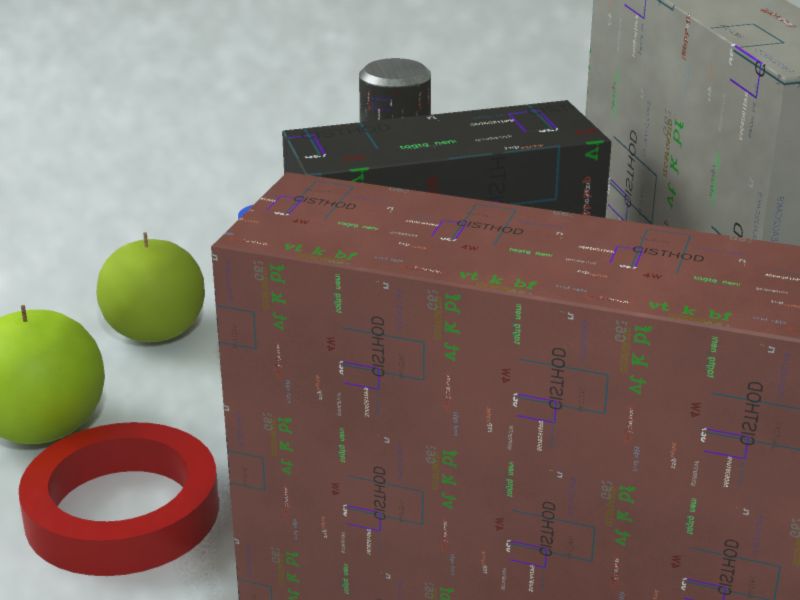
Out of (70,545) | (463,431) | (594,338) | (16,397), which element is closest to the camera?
(594,338)

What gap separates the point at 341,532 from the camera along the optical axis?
460 mm

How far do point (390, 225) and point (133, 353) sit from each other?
1.675 feet

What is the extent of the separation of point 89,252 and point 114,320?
0.158m

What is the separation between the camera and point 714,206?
66.4 centimetres

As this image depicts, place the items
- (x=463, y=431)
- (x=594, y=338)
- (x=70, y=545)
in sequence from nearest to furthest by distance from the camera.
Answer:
(x=594, y=338), (x=463, y=431), (x=70, y=545)

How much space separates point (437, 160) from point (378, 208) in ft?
0.761

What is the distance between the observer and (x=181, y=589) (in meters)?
0.706

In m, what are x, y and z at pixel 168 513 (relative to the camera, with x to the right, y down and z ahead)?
(-0.123, 0.113, 0.722)

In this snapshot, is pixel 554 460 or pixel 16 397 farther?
pixel 16 397

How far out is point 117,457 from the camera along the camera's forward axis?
78.9 cm

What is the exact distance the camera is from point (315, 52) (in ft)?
4.698

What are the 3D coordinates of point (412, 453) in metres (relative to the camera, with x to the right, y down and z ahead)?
(0.004, 0.049, 0.434)

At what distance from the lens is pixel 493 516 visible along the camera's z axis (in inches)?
17.14

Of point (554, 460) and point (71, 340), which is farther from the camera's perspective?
point (71, 340)

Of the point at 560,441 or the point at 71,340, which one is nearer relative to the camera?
the point at 560,441

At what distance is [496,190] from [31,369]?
289 millimetres

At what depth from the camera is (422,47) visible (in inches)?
56.90

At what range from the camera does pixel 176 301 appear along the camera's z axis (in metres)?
0.888

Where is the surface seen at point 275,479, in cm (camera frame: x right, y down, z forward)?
(-4.2, 6.0, 45.9)

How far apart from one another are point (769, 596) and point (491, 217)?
145 mm

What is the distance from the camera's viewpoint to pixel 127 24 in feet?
4.968

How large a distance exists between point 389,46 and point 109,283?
642 mm
